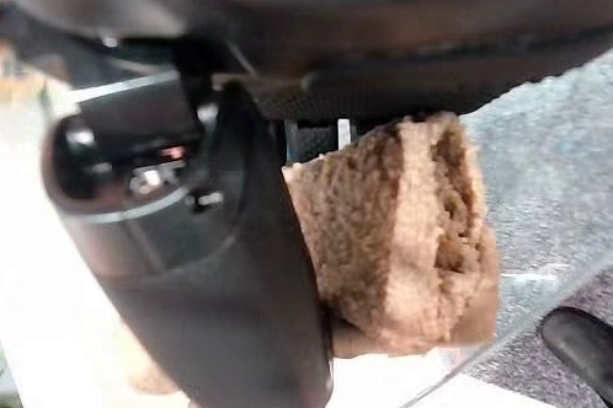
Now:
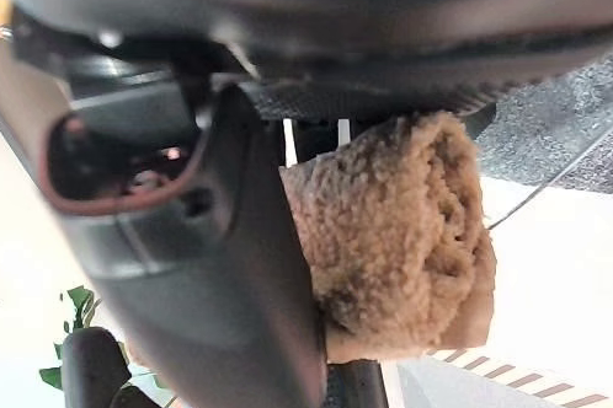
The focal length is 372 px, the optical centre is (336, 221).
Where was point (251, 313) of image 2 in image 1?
on the gripper
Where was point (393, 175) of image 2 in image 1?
moved
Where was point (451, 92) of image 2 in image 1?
on the gripper
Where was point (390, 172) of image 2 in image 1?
moved
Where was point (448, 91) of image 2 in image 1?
on the gripper
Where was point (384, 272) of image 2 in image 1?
moved
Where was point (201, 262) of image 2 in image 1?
on the gripper
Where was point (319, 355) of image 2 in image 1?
on the gripper
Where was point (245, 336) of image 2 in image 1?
on the gripper
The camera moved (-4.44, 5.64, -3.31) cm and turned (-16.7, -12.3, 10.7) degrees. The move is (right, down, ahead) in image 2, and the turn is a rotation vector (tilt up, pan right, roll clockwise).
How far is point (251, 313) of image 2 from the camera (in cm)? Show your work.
In image 1: it moves with the camera, so can't triangulate
Depth ~ 6.8 cm
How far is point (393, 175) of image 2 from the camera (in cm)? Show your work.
In image 1: it moved, so can't triangulate
Depth ~ 8.1 cm
